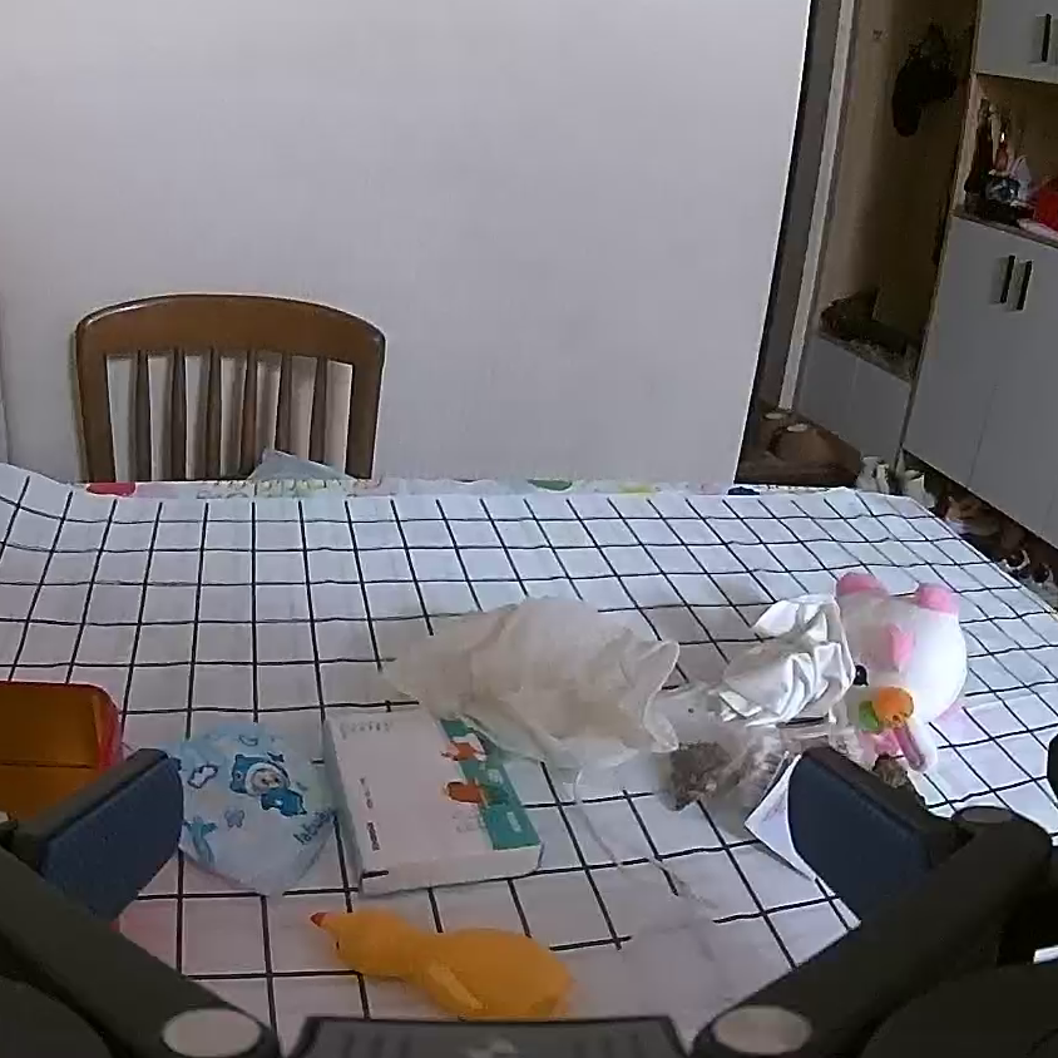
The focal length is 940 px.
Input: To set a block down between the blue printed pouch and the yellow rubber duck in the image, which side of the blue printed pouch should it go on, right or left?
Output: right
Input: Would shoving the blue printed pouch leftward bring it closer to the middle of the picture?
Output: no
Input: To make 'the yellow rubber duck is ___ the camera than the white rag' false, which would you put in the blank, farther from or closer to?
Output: farther from
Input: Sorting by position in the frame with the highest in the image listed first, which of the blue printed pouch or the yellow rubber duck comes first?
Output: the blue printed pouch
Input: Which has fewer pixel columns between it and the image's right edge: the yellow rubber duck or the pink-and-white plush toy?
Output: the pink-and-white plush toy
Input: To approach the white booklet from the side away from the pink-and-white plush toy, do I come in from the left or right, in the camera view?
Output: left
